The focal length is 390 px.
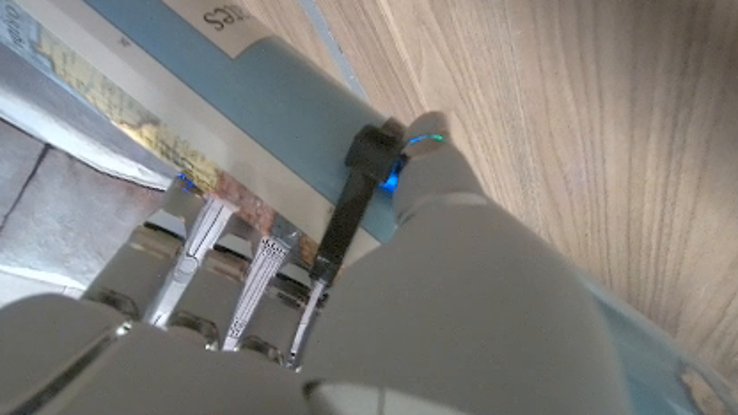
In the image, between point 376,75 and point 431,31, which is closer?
point 431,31

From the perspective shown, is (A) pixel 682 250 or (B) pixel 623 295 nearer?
(A) pixel 682 250

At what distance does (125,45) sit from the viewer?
4.53 inches

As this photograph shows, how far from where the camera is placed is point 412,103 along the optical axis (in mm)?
341

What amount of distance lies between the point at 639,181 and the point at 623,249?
8.4cm

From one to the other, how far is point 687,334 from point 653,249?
12.1cm

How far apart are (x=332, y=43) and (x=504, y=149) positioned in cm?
16.0

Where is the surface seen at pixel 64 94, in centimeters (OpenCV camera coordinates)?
(-35.1, -12.0, 43.1)

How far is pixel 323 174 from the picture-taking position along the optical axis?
0.115 m

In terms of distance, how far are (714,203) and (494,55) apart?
13.6cm

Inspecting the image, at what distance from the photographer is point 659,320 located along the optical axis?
1.229 ft

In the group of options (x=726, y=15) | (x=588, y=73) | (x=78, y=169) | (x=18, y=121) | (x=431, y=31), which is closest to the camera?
(x=726, y=15)

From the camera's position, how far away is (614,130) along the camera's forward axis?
0.776 ft

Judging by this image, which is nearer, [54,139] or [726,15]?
[726,15]

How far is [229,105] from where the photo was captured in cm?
11.5

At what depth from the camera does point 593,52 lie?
0.685ft

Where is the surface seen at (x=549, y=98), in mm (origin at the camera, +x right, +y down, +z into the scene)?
(99, -55, 247)

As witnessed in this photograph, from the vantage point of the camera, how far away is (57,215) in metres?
0.457

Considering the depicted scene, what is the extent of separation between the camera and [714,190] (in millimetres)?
228

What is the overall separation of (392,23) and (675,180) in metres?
0.182

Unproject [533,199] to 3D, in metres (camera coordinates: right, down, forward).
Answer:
(0.129, -0.003, 0.341)

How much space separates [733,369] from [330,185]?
0.424 metres

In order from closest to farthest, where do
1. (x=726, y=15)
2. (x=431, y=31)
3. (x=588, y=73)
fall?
(x=726, y=15) → (x=588, y=73) → (x=431, y=31)
